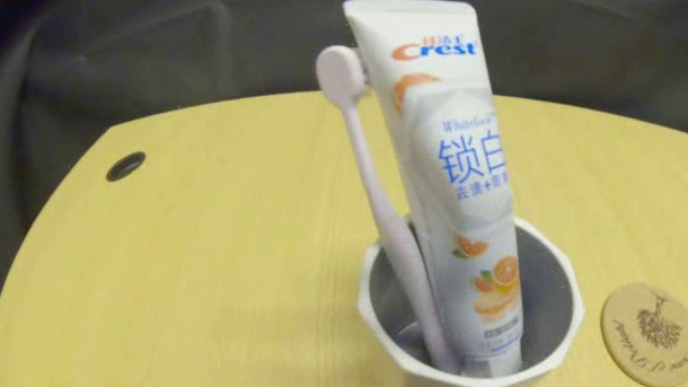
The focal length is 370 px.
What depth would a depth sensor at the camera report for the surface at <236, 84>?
It's 59.0 centimetres away.
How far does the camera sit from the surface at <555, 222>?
Roughly 27.6 centimetres.
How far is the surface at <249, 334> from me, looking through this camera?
Close to 22.5 centimetres.
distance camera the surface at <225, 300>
It's roughly 24.9 centimetres from the lens.
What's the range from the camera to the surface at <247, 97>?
The depth is 60.5 centimetres.
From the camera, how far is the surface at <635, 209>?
Approximately 28.3 centimetres.
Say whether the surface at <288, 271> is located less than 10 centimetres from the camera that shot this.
Nope
